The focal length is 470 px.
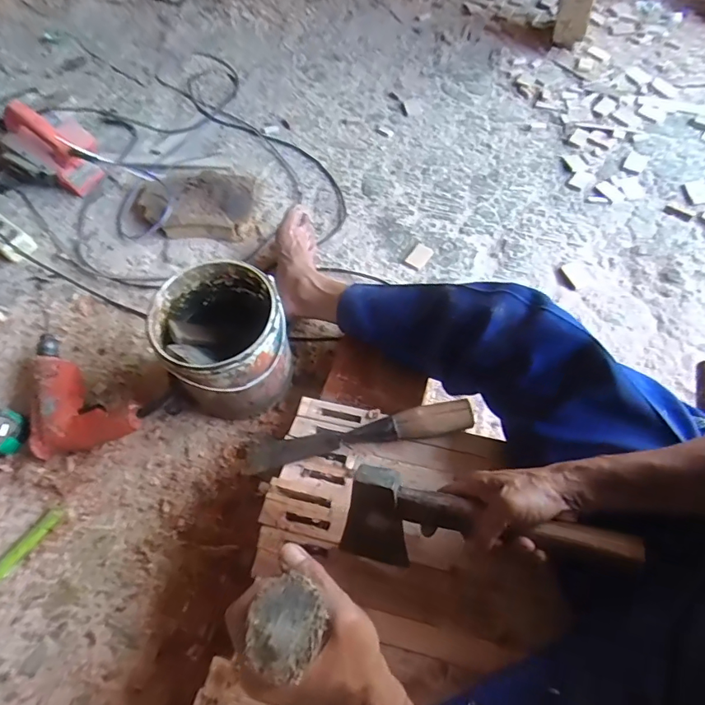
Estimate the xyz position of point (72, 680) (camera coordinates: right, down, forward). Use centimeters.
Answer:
(-35.5, 41.7, 60.2)

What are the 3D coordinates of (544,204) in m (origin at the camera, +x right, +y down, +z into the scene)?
(0.411, -0.316, 1.013)

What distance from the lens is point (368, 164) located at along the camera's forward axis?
3.522 ft

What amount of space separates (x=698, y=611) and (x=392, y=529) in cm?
27.4

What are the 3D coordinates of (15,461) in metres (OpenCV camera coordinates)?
(-0.520, 0.168, 0.731)

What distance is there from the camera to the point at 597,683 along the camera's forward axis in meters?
0.39

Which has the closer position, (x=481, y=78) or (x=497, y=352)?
(x=497, y=352)

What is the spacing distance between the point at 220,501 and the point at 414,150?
0.87 m

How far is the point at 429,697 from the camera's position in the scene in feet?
1.55

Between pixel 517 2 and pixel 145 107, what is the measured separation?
1109 millimetres

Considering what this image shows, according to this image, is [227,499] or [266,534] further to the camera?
[227,499]

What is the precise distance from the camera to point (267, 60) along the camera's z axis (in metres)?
1.27

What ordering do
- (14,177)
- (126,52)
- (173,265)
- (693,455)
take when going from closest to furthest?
1. (693,455)
2. (173,265)
3. (14,177)
4. (126,52)

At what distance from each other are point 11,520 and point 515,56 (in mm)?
1505

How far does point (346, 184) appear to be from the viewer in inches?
41.05

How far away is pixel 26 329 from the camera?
85.4cm

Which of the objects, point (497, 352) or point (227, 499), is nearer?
point (497, 352)

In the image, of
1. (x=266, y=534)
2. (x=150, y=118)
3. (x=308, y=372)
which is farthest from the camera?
(x=150, y=118)

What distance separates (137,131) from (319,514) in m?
1.02

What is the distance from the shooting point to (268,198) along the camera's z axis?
1024mm

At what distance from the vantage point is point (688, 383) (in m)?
0.78

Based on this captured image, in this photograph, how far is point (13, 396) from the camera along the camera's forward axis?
0.79m

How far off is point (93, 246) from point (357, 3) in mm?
1050
